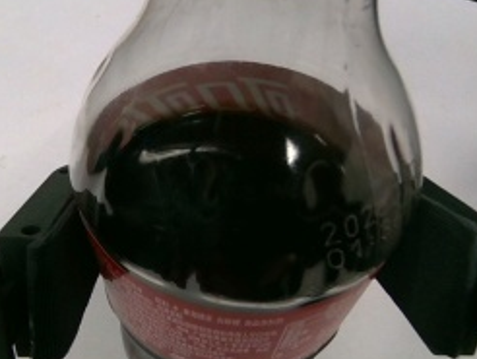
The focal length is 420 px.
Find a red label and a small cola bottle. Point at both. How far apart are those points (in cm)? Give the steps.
Red label: pixel (225, 342), depth ≈ 7.9 cm
Small cola bottle: pixel (245, 167), depth ≈ 6.7 cm
Offset in the image plane ≈ 3.2 cm
Depth offset = 7.9 - 6.7 = 1.2 cm
Total distance = √(offset in the image plane² + depth offset²) = √(3.2² + 1.2²) = 3.4 cm
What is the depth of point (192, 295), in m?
0.071
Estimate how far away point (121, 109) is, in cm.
7.3
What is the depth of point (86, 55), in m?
0.309
